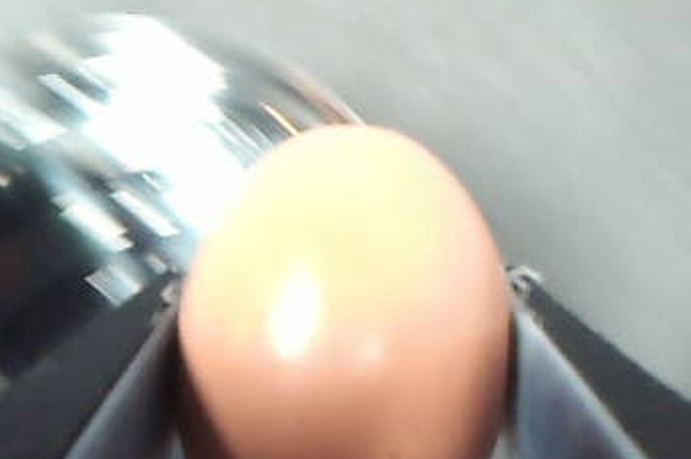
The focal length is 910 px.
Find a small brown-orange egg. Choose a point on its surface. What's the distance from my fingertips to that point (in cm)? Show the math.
Where the fingertips would meet: at (351, 291), depth ~ 13.4 cm
Small brown-orange egg: at (347, 311), depth ~ 9.7 cm
Ahead = object depth - fingertip depth = 9.7 - 13.4 = -3.7 cm
Right of the fingertips ~ 0.0 cm
Down from the fingertips ~ -0.5 cm
Distance = sqrt(ahead**2 + right**2 + down**2) = sqrt((-3.7)**2 + 0.0**2 + (-0.5)**2) = 3.7 cm
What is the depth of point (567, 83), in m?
0.481
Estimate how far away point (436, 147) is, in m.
0.467
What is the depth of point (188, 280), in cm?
11.4
